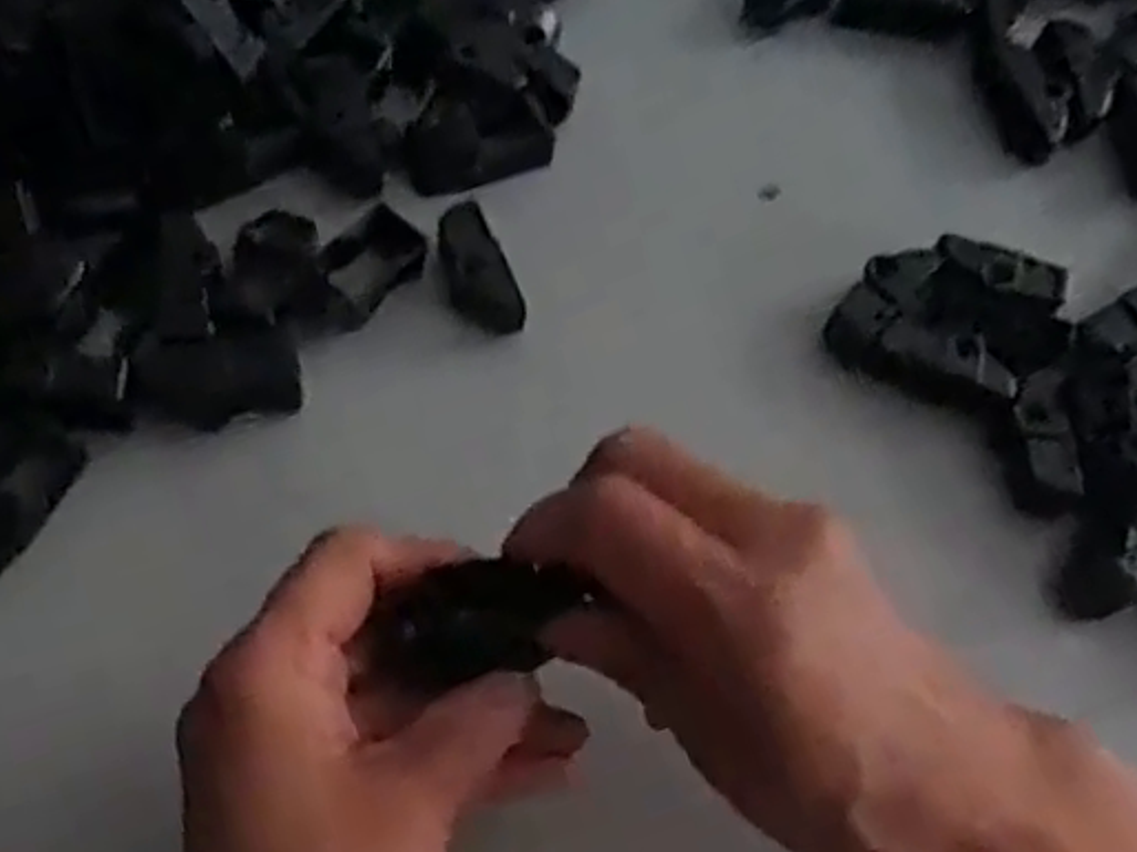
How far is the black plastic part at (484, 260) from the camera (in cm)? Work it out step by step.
Edge pixels: (453, 204), (509, 335)
Physical size ~ 4.6 cm
Apparent size = sqrt((509 - 453)**2 + (335 - 204)**2) = 142 px
Focal length ~ 1280 px
Distance = focal length * physical size / apparent size = 1280 * 4.6 / 142 = 41.5 cm
